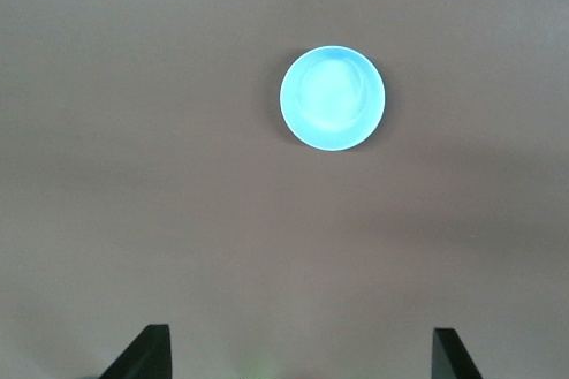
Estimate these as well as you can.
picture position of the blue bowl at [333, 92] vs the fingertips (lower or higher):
higher
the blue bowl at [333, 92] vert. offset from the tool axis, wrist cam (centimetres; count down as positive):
-11.6
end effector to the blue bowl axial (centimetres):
40.0
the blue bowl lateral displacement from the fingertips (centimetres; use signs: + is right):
1.3
